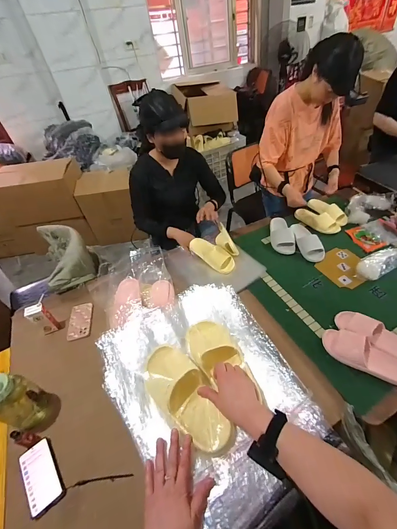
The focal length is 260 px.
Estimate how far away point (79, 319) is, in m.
1.033
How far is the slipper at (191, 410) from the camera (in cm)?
54.3
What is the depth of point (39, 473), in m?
0.685
